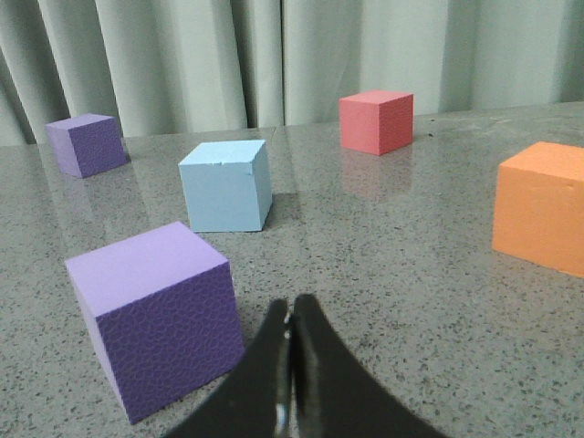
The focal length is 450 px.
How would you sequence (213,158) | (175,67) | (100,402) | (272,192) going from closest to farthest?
1. (100,402)
2. (213,158)
3. (272,192)
4. (175,67)

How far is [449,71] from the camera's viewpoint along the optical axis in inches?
26.06

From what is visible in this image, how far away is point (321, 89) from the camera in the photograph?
0.682m

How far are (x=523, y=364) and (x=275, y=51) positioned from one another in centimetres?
54.2

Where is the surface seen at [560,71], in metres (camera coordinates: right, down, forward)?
(0.392, -0.198, 0.654)

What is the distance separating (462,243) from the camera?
321 mm

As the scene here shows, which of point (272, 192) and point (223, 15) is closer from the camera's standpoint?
point (272, 192)

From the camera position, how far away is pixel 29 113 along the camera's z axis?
2.313 feet

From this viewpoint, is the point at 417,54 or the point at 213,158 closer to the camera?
the point at 213,158

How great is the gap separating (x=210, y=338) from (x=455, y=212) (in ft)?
0.786

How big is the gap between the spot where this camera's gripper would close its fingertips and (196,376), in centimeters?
11.8

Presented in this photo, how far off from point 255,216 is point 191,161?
0.068m

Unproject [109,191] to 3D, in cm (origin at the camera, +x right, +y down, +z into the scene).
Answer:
(-19.3, -1.9, 48.6)

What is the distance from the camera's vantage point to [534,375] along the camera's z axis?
20.9cm

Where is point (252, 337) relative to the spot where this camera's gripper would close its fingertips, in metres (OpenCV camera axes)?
(-0.023, 0.039, 0.132)

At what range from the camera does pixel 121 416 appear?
0.207 m

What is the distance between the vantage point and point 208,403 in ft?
0.229

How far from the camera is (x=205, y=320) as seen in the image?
0.683 feet

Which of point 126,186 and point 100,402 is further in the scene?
point 126,186

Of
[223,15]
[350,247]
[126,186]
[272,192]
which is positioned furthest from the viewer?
[223,15]

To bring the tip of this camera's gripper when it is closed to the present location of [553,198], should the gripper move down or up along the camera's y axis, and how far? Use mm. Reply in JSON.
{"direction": "up", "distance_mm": 38}

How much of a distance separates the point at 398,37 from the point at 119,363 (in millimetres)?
607

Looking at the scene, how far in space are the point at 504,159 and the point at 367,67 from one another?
0.295 meters

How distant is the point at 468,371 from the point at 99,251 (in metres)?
0.190

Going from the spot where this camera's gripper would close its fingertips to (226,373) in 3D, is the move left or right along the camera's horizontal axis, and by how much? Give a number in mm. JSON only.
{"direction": "left", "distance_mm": 34}

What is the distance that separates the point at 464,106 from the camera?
0.712 metres

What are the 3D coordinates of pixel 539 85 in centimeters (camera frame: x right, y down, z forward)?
(37.0, -18.2, 66.9)
